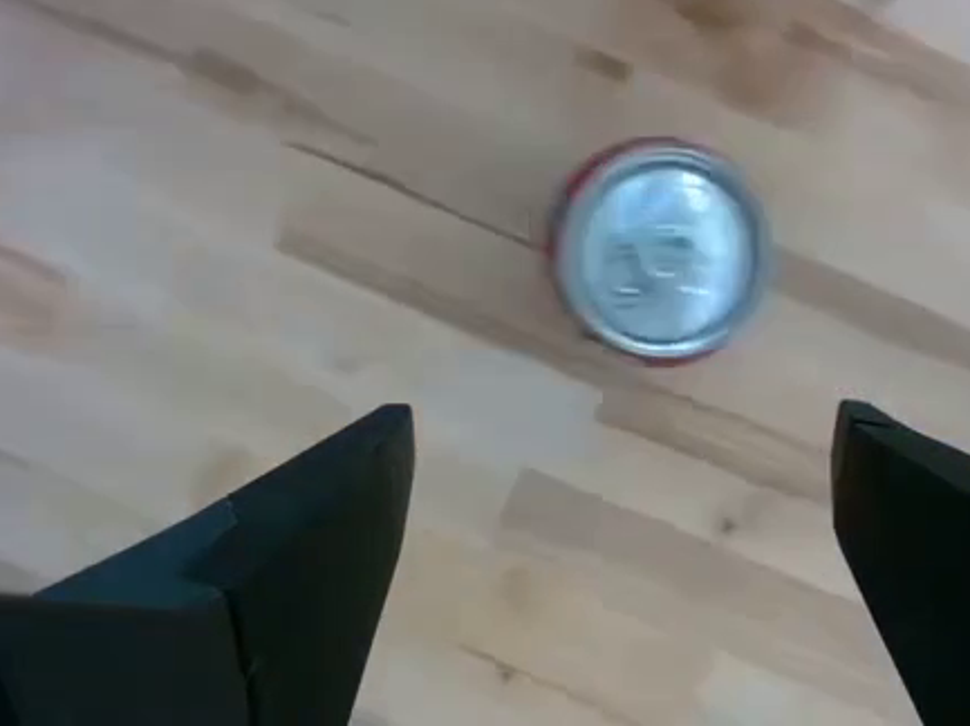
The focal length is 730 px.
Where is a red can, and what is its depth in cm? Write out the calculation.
Pixel: (659, 249)
Edge pixels: (556, 197), (759, 299)
Size in pixels = sqrt((759 - 556)^2 + (299 - 197)^2) = 227 px
Real size: about 6.1 cm
Depth = focal length * real size / size in pixels = 730 * 6.1 / 227 = 19.6 cm
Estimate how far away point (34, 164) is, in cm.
30.9
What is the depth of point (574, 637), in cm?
32.5
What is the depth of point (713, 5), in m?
0.303
